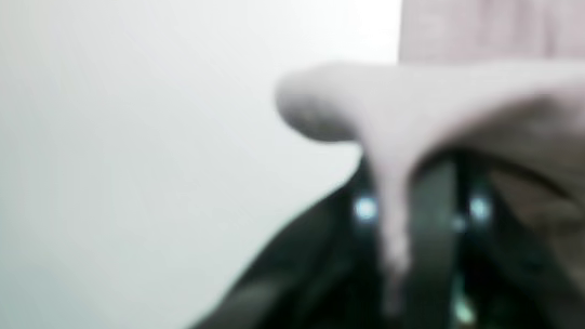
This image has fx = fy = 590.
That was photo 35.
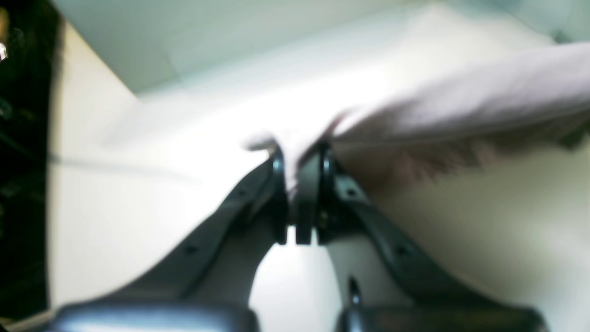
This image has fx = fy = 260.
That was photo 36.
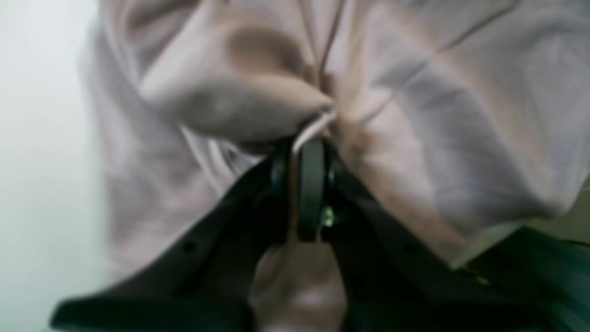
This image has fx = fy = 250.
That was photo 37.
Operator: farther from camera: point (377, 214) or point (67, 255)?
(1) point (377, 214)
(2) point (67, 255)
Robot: (2)
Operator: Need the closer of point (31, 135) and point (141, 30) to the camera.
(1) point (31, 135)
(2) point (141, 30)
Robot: (2)
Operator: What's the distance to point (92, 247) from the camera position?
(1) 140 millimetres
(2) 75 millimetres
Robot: (1)
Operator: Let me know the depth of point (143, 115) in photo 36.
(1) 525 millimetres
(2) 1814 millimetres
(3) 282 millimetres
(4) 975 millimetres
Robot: (1)
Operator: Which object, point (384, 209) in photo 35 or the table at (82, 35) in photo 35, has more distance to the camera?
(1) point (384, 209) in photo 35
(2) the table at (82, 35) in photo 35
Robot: (2)
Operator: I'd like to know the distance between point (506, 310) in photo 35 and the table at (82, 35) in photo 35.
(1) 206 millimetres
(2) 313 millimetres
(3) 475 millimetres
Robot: (1)
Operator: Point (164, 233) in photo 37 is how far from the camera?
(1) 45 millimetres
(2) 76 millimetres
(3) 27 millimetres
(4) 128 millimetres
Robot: (4)
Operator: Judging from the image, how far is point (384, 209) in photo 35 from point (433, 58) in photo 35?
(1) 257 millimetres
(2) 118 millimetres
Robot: (2)
